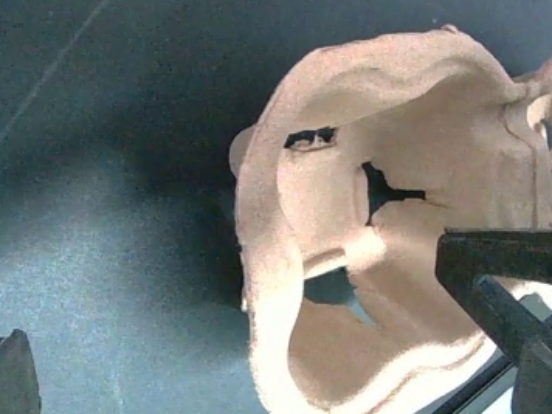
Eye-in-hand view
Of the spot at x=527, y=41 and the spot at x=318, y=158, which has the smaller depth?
the spot at x=318, y=158

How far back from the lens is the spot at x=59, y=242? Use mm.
150 mm

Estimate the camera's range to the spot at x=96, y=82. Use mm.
148 mm

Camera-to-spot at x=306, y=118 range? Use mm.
159 mm

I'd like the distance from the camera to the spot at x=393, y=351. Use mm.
176 mm

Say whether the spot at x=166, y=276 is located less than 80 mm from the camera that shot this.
no

